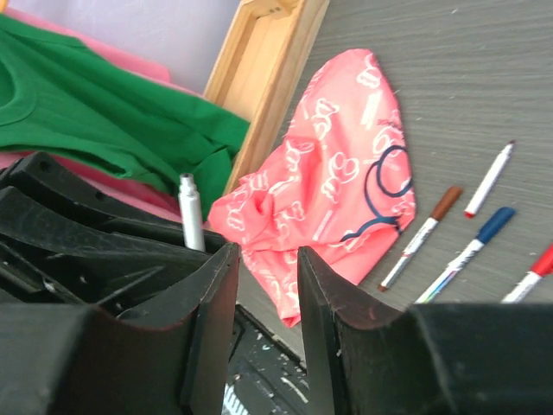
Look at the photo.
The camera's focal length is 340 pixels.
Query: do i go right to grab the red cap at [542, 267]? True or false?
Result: true
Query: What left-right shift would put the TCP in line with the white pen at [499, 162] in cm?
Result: right by 23.2
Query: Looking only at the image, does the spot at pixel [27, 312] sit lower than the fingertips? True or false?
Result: true
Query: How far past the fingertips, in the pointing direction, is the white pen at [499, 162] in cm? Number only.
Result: 17.3
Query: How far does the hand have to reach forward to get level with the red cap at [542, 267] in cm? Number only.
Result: 6.7
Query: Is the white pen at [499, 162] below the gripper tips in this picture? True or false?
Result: false
